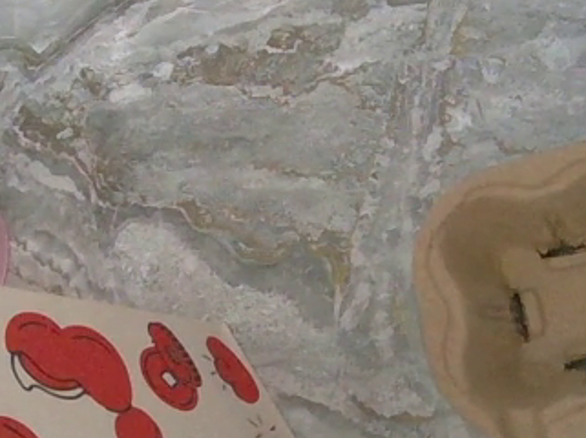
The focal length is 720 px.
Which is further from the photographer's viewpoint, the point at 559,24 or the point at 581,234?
the point at 559,24

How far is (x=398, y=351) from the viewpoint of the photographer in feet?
1.148

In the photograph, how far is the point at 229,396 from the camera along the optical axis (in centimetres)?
34.8

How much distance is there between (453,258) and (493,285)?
2.4cm

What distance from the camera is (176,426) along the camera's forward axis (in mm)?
296

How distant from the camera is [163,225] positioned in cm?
43.9

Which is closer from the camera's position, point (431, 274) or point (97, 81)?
point (431, 274)

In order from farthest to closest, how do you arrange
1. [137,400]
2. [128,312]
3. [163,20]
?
[163,20], [128,312], [137,400]

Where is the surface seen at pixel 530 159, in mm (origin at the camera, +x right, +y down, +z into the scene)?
(88, -22, 283)

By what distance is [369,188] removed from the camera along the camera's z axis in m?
0.377

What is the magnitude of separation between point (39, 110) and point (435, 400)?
360 mm

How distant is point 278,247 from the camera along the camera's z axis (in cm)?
39.5

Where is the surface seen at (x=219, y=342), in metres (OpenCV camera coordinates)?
(-0.040, 0.066, 0.381)

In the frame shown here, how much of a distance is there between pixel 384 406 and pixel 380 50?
0.185 m

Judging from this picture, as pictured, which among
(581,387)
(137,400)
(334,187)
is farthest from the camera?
(334,187)

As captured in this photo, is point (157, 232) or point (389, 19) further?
point (157, 232)

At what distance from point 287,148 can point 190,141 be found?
71 millimetres

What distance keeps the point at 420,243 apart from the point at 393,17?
15.3 centimetres

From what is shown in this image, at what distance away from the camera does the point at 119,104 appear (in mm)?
483

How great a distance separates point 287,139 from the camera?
1.339 ft

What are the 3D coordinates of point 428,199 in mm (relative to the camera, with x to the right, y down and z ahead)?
(65, -9, 361)

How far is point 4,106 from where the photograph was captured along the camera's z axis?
548mm

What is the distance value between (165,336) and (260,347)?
64 millimetres
